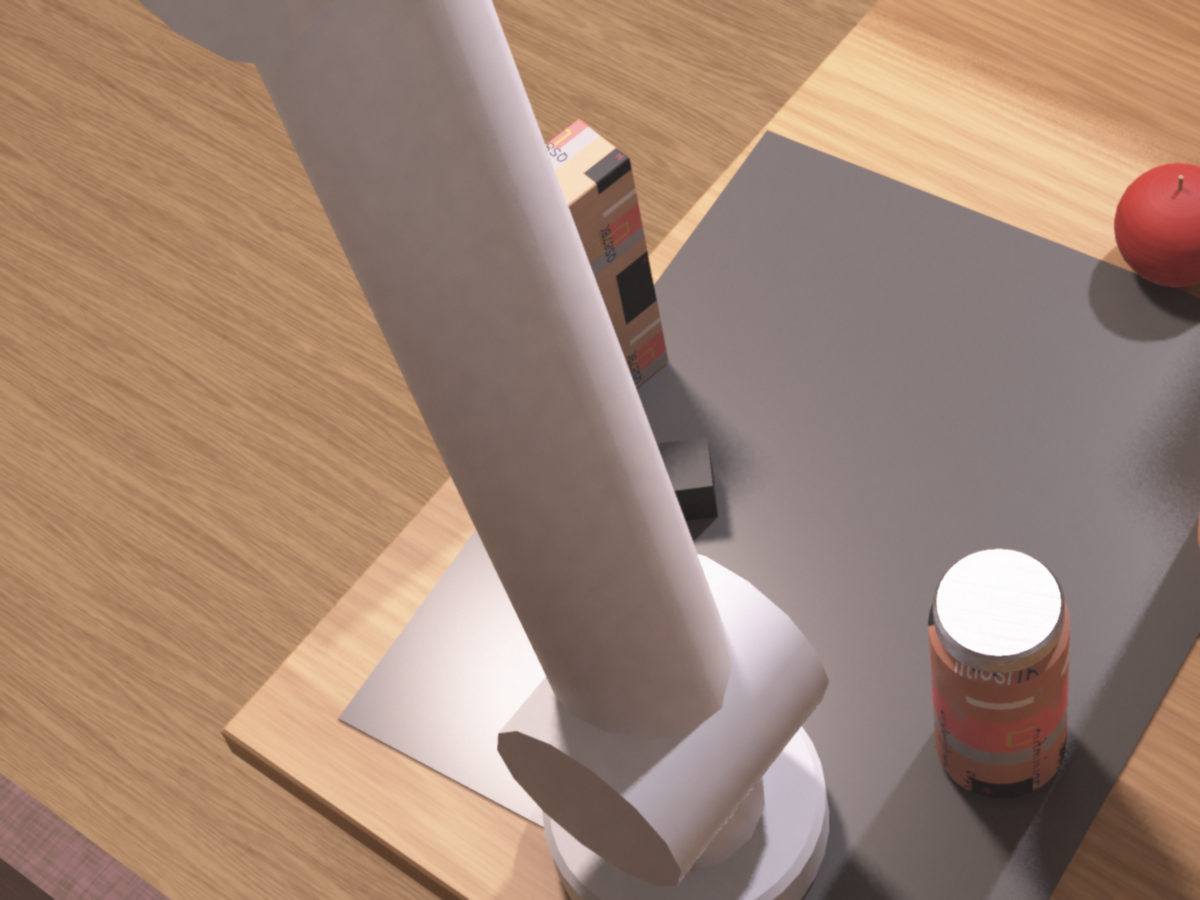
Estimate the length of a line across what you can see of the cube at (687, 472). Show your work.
Actual span ≈ 4.3 cm
Endpoints: (682, 440), (695, 519)
Apparent span = √((695 - 682)² + (519 - 440)²) = 80 px
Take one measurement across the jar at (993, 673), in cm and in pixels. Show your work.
Actual span ≈ 6.3 cm
Endpoints: (931, 673), (1068, 673)
Apparent span = 1068 - 931 = 137 px
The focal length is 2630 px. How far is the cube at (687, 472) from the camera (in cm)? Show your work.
Distance = focal length × actual span / apparent span = 2630 × 4.3 / 80 = 141.4 cm
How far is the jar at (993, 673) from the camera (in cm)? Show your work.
Distance = focal length × actual span / apparent span = 2630 × 6.3 / 137 = 120.9 cm
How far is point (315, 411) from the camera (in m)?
2.434
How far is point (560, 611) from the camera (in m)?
1.091
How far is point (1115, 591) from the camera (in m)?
1.364
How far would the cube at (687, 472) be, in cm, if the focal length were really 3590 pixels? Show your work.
Distance = focal length × actual span / apparent span = 3590 × 4.3 / 80 = 193.0 cm
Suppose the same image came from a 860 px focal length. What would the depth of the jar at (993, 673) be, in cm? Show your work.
Distance = focal length × actual span / apparent span = 860 × 6.3 / 137 = 39.5 cm
